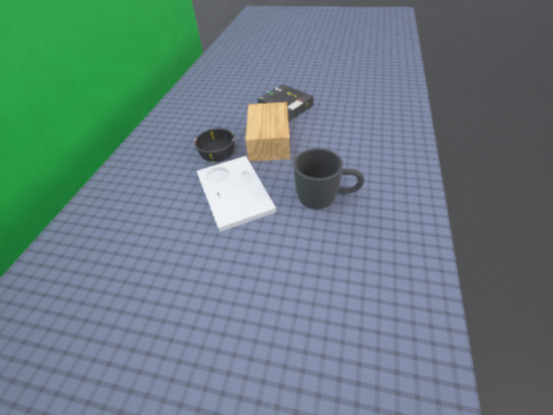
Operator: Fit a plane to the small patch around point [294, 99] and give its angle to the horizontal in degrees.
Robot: Approximately 1°
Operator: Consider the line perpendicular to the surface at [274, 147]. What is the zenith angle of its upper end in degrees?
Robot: Approximately 90°
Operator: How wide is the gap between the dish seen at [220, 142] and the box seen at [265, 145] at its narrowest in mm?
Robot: Approximately 25 mm
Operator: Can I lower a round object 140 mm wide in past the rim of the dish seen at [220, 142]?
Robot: Nope
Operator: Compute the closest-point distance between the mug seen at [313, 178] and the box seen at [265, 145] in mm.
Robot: Approximately 69 mm
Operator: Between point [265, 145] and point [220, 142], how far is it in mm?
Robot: Approximately 113 mm
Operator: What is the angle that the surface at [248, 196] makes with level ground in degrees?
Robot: Approximately 0°
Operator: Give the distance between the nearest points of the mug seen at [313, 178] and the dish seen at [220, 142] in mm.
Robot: Approximately 151 mm
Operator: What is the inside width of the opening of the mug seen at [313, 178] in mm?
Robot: Approximately 66 mm
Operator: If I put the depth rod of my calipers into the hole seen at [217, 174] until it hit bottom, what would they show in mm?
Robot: Approximately 8 mm
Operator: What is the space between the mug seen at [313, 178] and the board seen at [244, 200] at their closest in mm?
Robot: Approximately 41 mm
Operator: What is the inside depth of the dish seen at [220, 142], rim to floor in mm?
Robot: Approximately 23 mm
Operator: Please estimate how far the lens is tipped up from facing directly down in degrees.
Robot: Approximately 42°
